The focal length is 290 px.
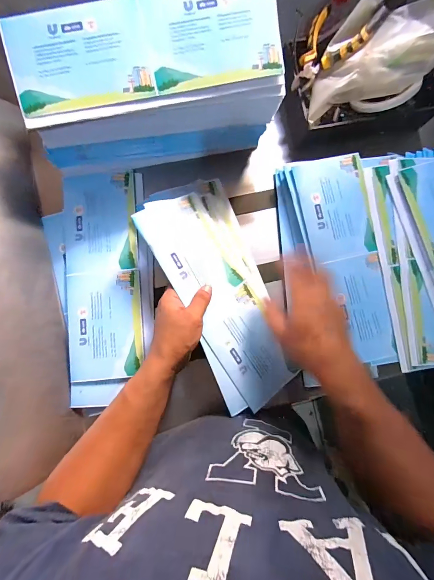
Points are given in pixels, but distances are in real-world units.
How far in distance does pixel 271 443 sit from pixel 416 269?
322 millimetres

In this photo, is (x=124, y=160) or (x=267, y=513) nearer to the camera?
(x=267, y=513)

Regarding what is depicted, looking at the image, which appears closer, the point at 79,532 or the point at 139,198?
the point at 79,532

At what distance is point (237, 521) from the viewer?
22.0 cm

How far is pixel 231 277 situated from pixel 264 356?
123mm

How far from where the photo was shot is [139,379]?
13.46 inches

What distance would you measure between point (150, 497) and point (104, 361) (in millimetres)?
207

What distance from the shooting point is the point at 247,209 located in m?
0.47

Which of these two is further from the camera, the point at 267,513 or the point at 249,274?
the point at 249,274

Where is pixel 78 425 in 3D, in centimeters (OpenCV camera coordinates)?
(-19.9, 19.5, 41.6)

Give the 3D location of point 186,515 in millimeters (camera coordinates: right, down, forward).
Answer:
(-23, 173, 221)

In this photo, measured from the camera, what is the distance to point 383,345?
42.0 cm

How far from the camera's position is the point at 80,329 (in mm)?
418

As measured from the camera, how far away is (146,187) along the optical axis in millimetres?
456

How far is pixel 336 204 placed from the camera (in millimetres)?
434

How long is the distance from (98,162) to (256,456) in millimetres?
441

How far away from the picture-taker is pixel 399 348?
41.8 centimetres

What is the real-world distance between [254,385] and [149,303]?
19.3 centimetres

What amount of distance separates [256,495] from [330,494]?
0.07 m

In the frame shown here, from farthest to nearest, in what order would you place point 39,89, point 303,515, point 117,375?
point 117,375 > point 39,89 > point 303,515

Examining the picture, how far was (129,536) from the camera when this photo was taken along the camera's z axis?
8.17 inches

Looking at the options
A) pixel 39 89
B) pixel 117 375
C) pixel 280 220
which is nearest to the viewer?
pixel 39 89

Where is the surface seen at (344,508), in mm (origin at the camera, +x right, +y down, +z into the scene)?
(107, 182, 242)
